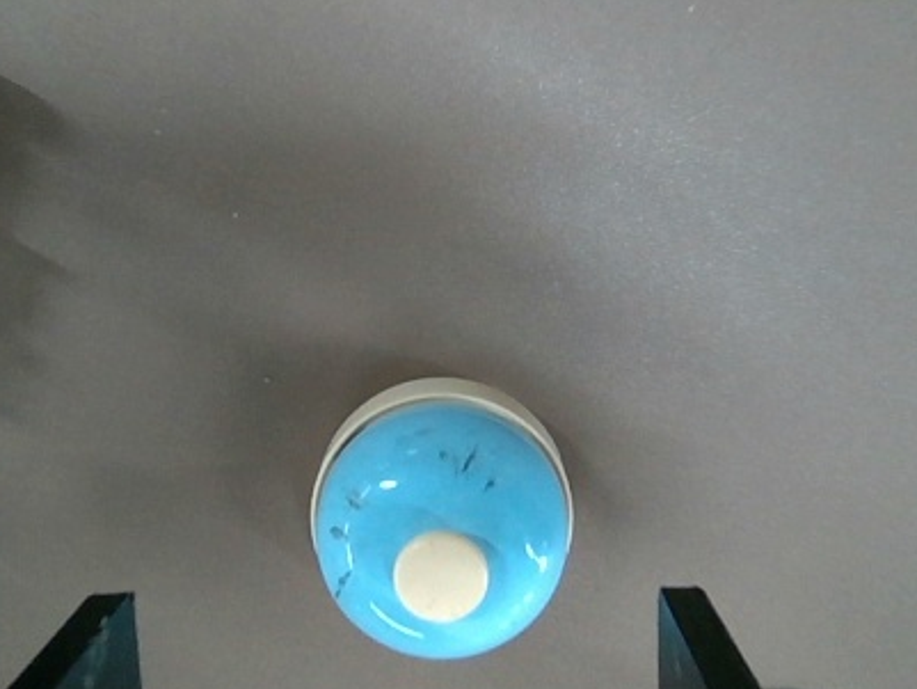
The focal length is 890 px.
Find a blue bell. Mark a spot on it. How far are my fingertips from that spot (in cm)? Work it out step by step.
Where the fingertips would meet: at (397, 605), depth ≈ 16.4 cm
Blue bell: at (444, 520), depth ≈ 18.6 cm
Ahead = object depth - fingertip depth = 18.6 - 16.4 = 2.2 cm
Right of the fingertips ≈ 0.8 cm
Down from the fingertips ≈ -1.0 cm
Total distance = sqrt(ahead^2 + right^2 + down^2) = sqrt(2.2^2 + 0.8^2 + (-1.0)^2) = 2.5 cm
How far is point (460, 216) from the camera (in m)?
0.215
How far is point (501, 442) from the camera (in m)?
0.197
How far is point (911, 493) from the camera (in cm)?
22.5
